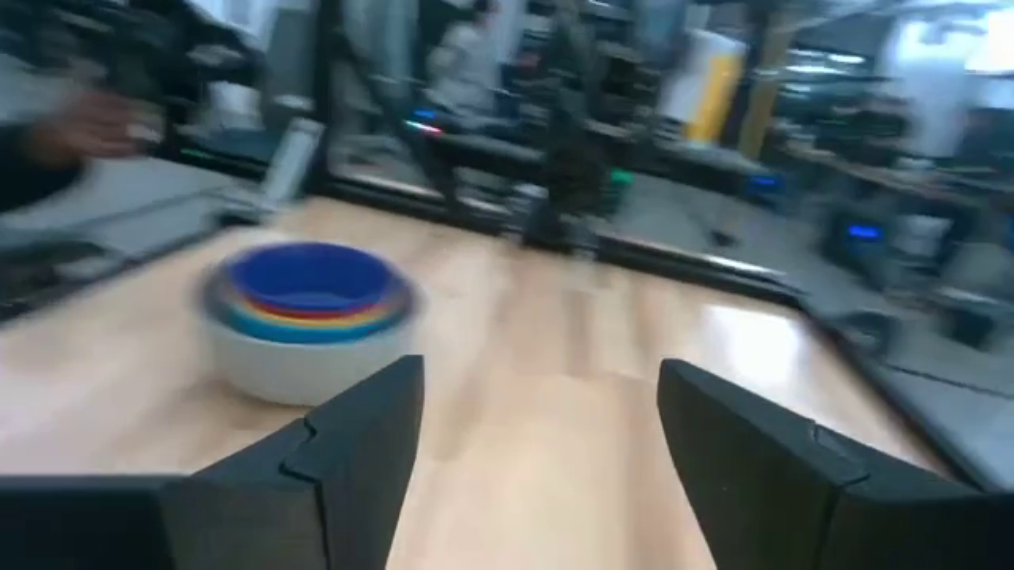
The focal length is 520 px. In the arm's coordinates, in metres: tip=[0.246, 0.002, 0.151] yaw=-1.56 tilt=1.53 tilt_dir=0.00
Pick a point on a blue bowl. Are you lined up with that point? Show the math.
Blue bowl: at (311, 276)
Spot straight below the gripper: below the picture
Gap right in the picture ≈ -0.142 m
Gap up in the picture ≈ 0.287 m
Picture right, in the arm's axes = (cos(yaw), sin(yaw)) = (cos(-1.56), sin(-1.56)) = (0.011, -1.000)
Picture up, in the arm's axes = (-sin(yaw), cos(yaw)) = (1.000, 0.011)
Move = gap right × picture right + gap up × picture up = -0.142 × (0.011, -1.000) + 0.287 × (1.000, 0.011) = (0.285, 0.145) m
Goal = tip + move = (0.246, 0.002) + (0.285, 0.145) = (0.531, 0.147) m
Length of the move = √(0.285² + 0.145²) = 0.320 m
Lined up (within 0.02 m)? 0.320 ≥ 0.02, so no
